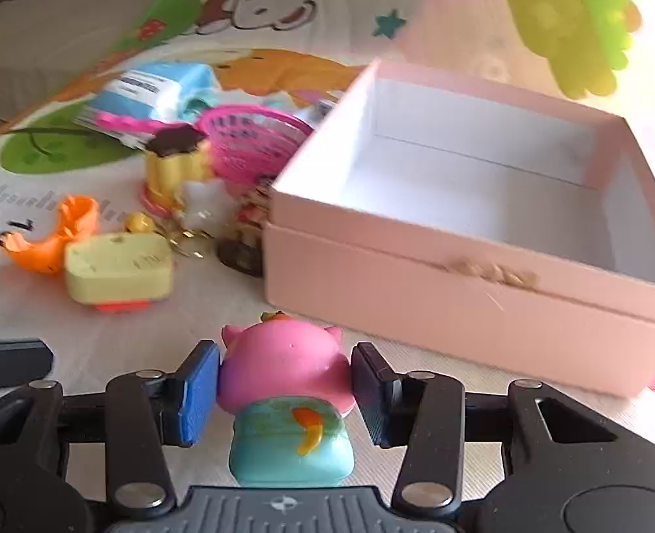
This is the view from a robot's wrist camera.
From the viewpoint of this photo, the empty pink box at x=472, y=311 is 204 millimeters away.
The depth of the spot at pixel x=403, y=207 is 316 millimeters.
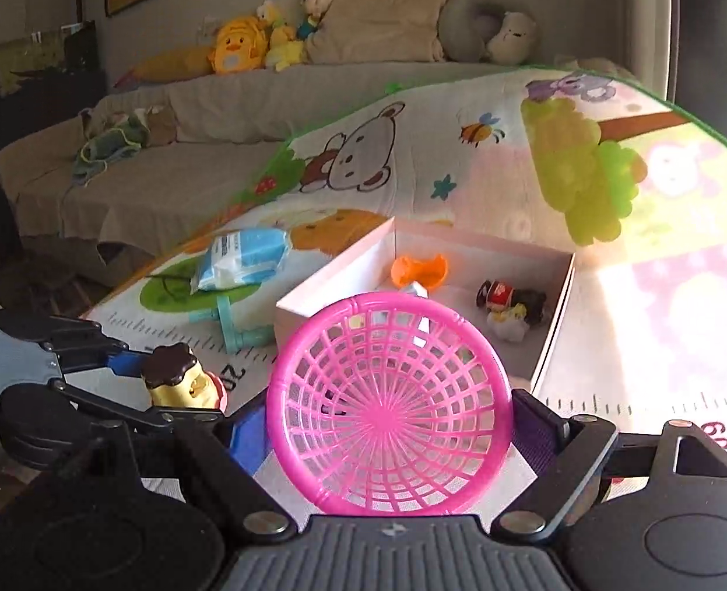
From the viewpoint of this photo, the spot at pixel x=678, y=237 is 406 millimeters away.
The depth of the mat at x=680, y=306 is 357 millimeters.
